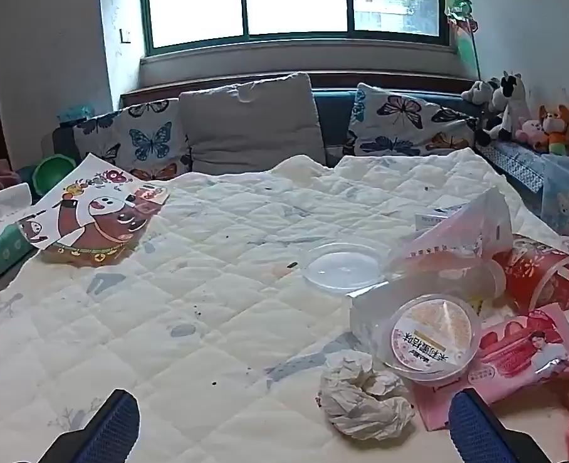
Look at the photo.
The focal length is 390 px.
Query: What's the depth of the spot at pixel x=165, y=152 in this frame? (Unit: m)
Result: 1.672 m
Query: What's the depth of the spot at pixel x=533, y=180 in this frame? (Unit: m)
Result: 1.258 m
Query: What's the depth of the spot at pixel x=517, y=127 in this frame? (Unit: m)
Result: 1.470 m
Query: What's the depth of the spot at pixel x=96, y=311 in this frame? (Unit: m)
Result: 0.371 m
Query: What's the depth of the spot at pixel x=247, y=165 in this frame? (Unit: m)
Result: 1.658 m
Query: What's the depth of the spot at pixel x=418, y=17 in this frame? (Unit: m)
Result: 2.278 m
